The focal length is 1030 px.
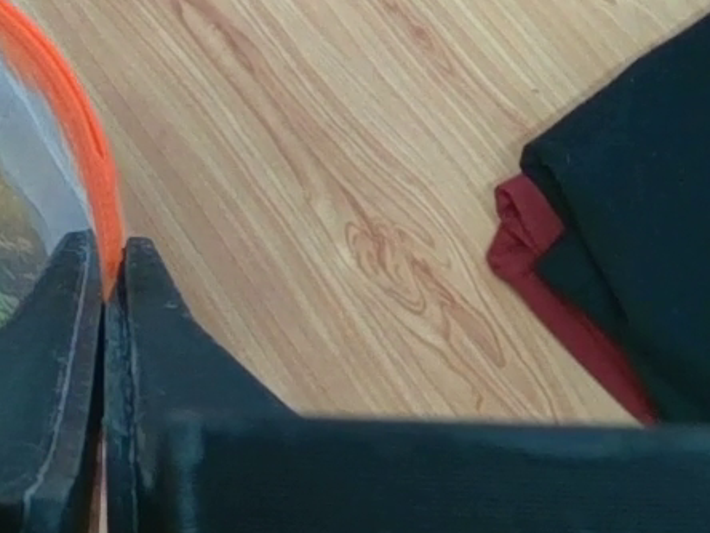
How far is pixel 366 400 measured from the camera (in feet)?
1.409

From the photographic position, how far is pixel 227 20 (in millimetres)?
455

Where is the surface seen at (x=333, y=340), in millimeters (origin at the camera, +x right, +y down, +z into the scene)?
(-11, 29, 431)

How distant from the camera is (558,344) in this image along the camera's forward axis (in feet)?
1.503

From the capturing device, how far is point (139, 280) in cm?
12.6

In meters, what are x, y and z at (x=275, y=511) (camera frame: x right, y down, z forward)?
(-0.003, 0.008, 0.034)

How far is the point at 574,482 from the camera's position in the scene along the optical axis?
0.037 metres

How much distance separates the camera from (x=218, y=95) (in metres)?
0.444

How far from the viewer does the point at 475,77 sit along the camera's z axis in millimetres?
481

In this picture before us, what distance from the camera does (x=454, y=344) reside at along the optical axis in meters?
0.446

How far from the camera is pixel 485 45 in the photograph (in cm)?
48.7

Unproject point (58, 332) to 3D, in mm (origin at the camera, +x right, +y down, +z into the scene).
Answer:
(-31, 7, 106)
